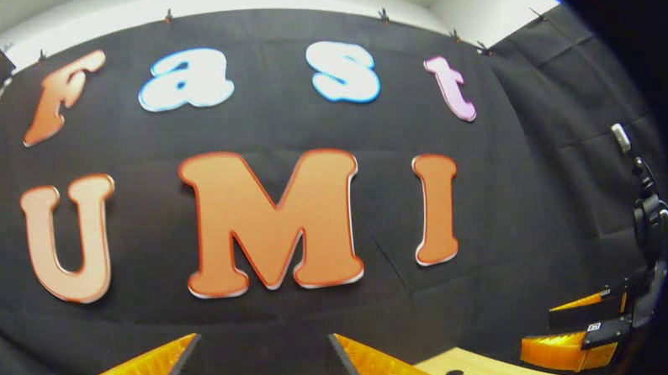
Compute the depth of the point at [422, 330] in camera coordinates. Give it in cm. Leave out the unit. 63.3
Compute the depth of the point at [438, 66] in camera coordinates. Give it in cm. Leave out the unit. 87.2
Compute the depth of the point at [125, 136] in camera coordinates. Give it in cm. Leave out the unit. 49.4
